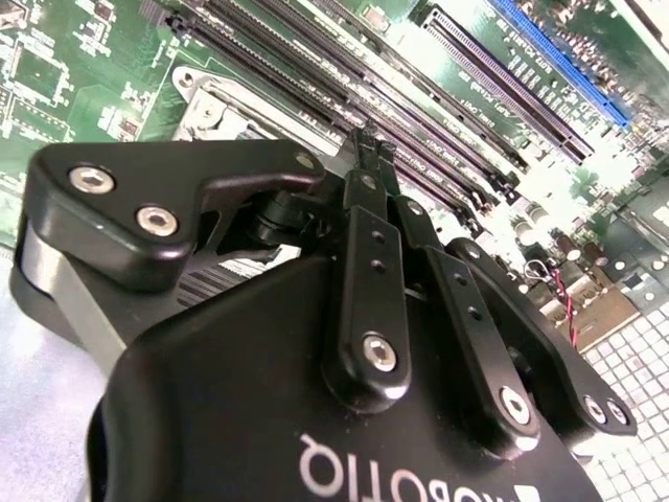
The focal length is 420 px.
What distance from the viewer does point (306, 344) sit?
74 millimetres

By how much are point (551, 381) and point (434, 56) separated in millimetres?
116

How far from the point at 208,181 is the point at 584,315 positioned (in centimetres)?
19.7

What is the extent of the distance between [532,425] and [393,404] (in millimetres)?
26

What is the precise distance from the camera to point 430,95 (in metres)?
0.160

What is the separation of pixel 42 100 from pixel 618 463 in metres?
0.266

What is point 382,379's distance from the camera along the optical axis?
6.6cm

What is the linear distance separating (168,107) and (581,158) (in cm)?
16.6

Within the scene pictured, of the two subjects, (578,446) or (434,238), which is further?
(434,238)

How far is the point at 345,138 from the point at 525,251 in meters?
0.109

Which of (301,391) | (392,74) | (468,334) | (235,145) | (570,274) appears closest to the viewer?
(301,391)

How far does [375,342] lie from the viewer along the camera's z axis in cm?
7.1

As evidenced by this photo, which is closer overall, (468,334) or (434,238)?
(468,334)

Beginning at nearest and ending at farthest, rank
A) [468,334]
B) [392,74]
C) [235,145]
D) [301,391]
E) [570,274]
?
[301,391] < [468,334] < [235,145] < [392,74] < [570,274]

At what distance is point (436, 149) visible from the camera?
172mm

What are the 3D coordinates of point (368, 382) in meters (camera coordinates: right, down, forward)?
(0.006, 0.021, 0.064)

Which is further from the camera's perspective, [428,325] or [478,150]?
[478,150]

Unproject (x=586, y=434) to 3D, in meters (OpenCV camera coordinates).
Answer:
(0.054, 0.039, 0.087)

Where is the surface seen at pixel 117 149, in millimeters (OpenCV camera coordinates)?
(-43, -20, 83)

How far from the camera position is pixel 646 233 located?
7.14 inches

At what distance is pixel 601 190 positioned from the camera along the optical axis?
0.620 feet

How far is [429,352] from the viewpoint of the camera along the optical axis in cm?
8.8

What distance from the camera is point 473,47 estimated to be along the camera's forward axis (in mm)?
142
